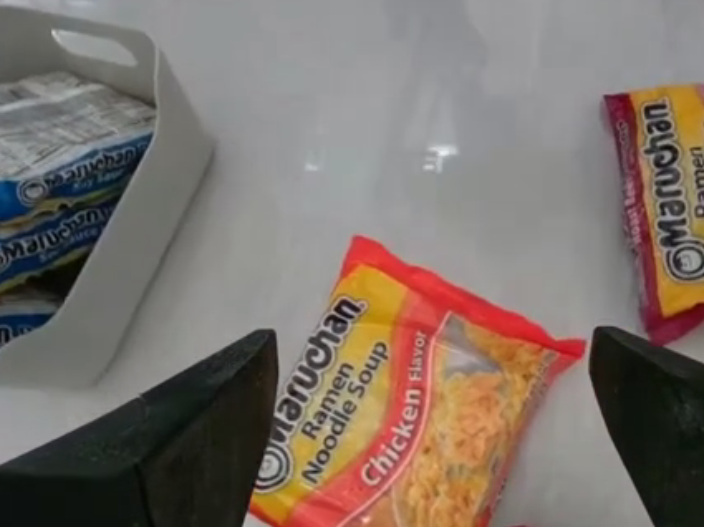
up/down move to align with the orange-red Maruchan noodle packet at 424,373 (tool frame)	3 in down
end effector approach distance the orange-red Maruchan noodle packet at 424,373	4 in
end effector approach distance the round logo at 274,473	4 in
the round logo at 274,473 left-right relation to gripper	left
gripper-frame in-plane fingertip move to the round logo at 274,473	2 in left, then 4 in down
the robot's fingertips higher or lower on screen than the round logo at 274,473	higher
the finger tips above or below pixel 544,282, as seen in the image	below
